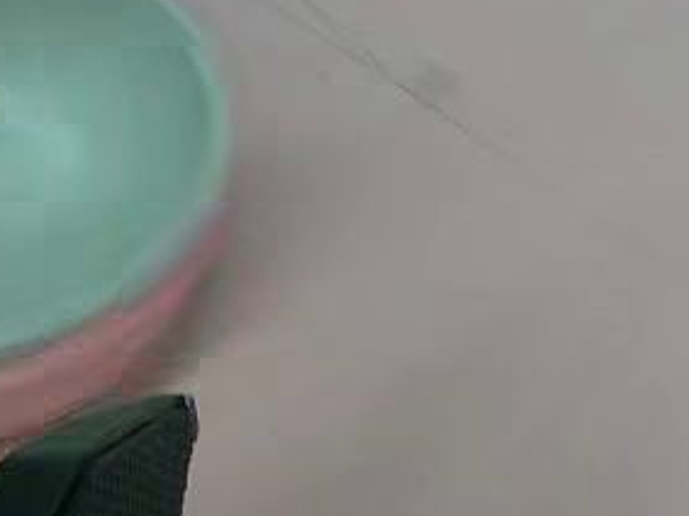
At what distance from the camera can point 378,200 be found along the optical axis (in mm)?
345

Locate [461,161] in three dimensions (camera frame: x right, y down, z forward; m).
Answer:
(0.046, -0.037, 0.378)

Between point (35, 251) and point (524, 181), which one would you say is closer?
point (35, 251)

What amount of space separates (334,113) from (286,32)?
0.173 ft

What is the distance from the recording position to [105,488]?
0.077 metres

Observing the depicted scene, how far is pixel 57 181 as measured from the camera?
0.954 ft

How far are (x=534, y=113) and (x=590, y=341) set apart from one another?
0.134m

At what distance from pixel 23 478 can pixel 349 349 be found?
0.708ft

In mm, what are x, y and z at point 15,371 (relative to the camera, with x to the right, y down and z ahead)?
(-69, 24, 206)

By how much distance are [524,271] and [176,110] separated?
0.136m

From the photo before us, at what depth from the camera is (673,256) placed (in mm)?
373

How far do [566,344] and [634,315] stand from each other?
1.48 inches

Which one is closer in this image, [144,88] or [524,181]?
[144,88]

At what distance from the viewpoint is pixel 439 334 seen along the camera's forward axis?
0.306 m

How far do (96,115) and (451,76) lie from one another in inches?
7.01

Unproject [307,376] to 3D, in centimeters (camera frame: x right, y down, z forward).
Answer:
(-1.0, 3.4, 27.7)

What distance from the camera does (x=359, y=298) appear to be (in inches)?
12.04

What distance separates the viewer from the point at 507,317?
12.60 inches

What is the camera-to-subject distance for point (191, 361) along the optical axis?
10.52 inches

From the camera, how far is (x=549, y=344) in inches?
12.46
